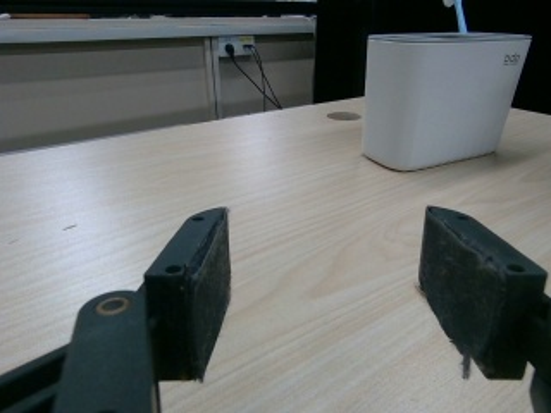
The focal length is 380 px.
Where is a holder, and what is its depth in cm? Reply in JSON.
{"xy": [438, 98], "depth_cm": 31.7}
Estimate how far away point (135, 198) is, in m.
0.29
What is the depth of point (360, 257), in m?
0.23
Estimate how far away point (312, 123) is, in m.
0.49
